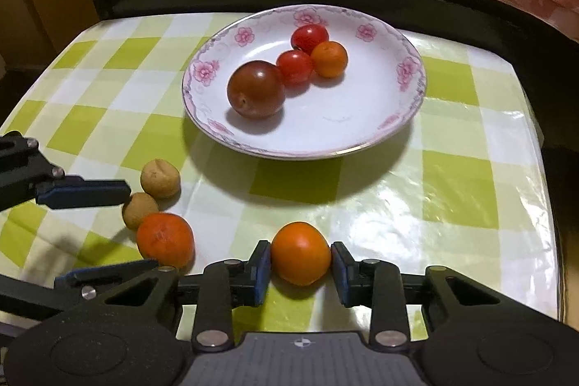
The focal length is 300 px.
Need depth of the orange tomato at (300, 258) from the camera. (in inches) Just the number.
5.3
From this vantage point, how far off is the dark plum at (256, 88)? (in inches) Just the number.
7.6
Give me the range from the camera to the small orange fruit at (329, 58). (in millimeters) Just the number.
225
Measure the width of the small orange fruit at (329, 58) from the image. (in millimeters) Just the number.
29
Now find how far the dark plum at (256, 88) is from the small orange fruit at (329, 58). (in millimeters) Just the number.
69
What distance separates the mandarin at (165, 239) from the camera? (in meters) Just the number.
0.152
